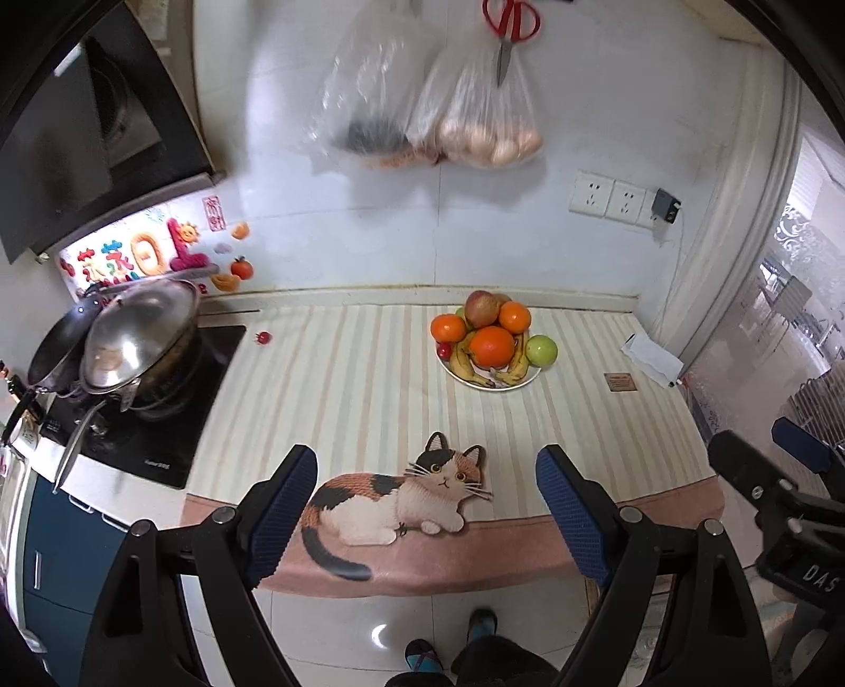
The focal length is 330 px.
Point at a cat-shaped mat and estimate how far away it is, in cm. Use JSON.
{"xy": [401, 497], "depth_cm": 42.9}
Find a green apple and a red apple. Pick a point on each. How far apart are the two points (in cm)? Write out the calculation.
Green apple: at (541, 350), depth ≈ 53.5 cm
Red apple: at (480, 308), depth ≈ 54.5 cm
Gap in the image plane ≈ 12.7 cm
Depth gap = 54.5 - 53.5 = 1.0 cm
Total distance = sqrt(gap in the image plane^2 + depth gap^2) = sqrt(12.7^2 + 1.0^2) = 12.7 cm
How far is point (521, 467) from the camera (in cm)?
46.2
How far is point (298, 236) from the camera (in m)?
0.599
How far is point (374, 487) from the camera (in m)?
0.439
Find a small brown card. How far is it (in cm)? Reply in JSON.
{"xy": [619, 381], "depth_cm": 58.0}
